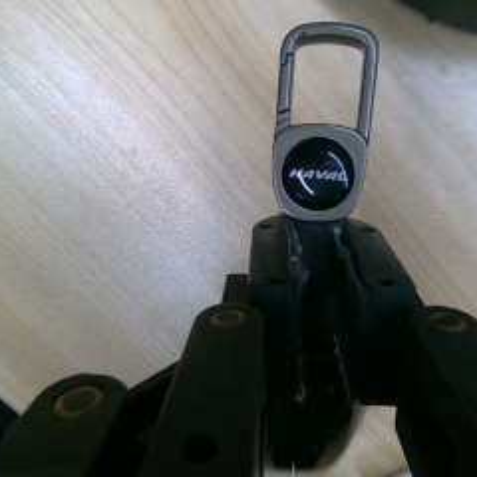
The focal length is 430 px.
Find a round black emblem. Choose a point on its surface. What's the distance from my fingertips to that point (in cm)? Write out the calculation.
Where the fingertips would meet: pixel (311, 263), depth ≈ 11.2 cm
Round black emblem: pixel (317, 169), depth ≈ 9.0 cm
Ahead = object depth − fingertip depth = 9.0 − 11.2 = -2.2 cm
Right of the fingertips ≈ -0.1 cm
Down from the fingertips ≈ -2.1 cm
Total distance = √(ahead² + right² + down²) = √((-2.2)² + (-0.1)² + (-2.1)²) = 3.0 cm
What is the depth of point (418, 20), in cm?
13.2
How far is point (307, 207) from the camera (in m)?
0.093
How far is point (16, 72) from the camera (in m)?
0.137
